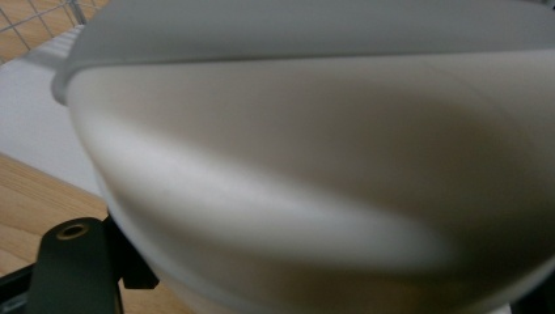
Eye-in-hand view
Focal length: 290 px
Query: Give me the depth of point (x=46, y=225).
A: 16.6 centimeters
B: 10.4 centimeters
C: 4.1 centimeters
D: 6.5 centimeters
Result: A
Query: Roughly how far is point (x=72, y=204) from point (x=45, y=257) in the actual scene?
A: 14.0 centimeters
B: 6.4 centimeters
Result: A
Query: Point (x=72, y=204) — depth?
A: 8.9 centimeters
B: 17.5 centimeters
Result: B
